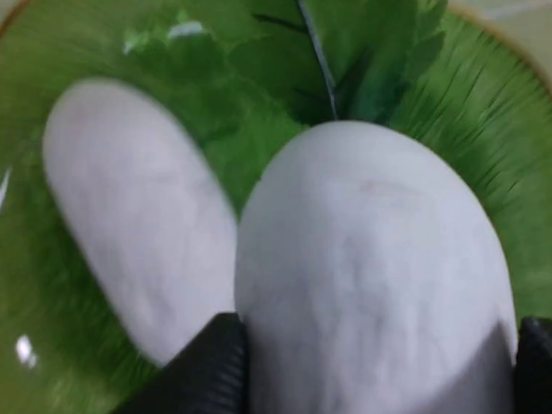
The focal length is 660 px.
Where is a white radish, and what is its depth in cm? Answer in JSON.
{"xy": [141, 199], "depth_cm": 21.8}
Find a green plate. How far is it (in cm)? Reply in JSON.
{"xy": [47, 363], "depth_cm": 26.1}
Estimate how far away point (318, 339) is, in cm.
9.9
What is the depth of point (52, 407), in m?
0.256
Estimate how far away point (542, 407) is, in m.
0.101
